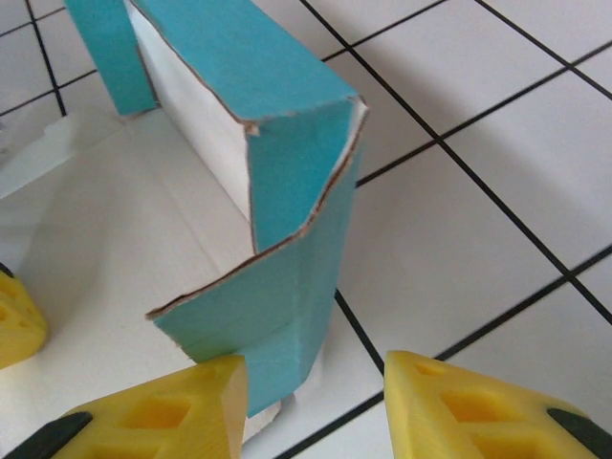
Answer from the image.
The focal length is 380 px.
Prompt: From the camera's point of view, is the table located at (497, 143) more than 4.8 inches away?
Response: Yes

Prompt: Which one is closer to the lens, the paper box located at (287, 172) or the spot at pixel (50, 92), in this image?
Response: The paper box located at (287, 172), by the look of it.

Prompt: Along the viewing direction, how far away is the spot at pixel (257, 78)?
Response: About 0.079 metres from the camera.

